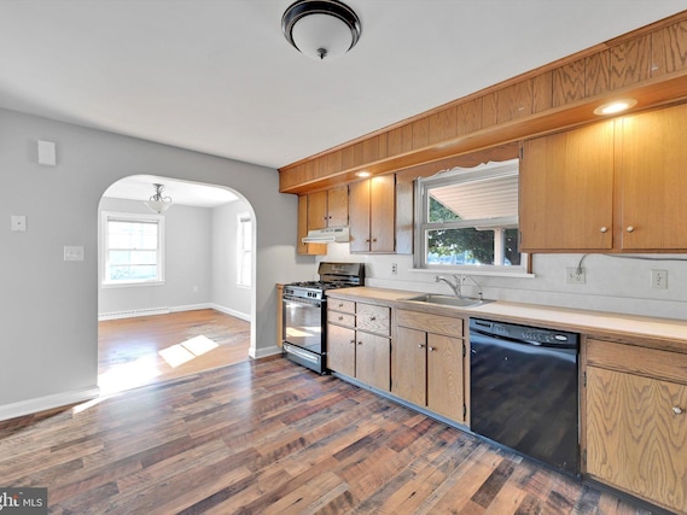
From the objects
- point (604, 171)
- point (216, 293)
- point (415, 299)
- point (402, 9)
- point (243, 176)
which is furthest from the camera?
point (216, 293)

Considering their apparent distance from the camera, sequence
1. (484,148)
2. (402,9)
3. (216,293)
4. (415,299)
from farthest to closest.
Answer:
(216,293) → (415,299) → (484,148) → (402,9)

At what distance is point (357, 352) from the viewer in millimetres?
3040

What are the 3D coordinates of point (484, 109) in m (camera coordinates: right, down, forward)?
(0.98, -1.03, 2.14)

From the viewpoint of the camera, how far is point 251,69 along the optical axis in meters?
1.96

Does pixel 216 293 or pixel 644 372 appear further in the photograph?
pixel 216 293

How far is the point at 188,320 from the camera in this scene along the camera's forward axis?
618cm

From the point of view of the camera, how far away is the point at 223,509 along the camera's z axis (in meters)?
1.64

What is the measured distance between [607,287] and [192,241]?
24.3 ft

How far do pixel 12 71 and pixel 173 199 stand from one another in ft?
15.0

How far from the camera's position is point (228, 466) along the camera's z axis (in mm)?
1977

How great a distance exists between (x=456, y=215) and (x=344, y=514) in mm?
2483

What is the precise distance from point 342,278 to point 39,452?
296 cm

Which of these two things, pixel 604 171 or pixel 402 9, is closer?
pixel 402 9

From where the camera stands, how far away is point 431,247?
127 inches

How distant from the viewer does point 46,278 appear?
2721 millimetres

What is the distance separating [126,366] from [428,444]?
3.48m

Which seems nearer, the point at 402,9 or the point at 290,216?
the point at 402,9

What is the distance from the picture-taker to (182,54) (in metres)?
1.82

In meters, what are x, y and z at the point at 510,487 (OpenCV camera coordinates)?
(0.96, 1.33, 1.77)

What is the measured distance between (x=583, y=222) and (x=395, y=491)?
199 cm

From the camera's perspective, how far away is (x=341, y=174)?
3.34m

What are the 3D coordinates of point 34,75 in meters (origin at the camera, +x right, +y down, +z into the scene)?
(-2.01, -1.18, 2.07)
